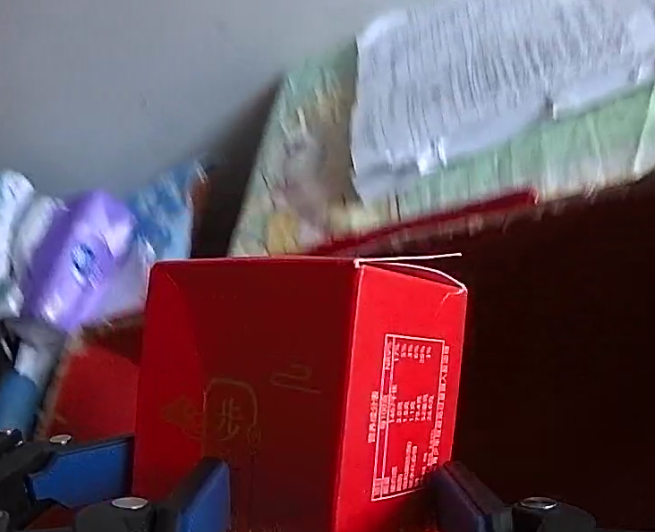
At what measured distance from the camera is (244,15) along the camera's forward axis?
0.616m

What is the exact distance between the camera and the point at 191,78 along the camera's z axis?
2.241 ft

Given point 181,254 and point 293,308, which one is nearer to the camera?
point 293,308

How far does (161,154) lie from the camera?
0.777 m

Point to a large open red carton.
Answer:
(583,355)

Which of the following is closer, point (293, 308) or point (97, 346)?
point (293, 308)

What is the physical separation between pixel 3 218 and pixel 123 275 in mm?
192

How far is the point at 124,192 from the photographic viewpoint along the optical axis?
835mm

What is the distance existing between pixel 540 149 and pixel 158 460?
12.39 inches

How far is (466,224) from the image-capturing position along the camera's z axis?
0.694 feet

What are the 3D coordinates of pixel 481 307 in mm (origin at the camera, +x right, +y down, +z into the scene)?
(58, 15, 245)

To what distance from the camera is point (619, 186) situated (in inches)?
7.26

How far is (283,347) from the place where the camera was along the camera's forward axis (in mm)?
138

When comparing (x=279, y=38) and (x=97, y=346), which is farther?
(x=279, y=38)

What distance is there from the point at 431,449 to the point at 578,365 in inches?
5.79

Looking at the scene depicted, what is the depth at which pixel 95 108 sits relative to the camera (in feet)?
2.390

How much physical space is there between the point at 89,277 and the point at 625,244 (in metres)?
0.531

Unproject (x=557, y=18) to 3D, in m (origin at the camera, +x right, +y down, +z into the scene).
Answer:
(0.161, -0.176, 0.428)
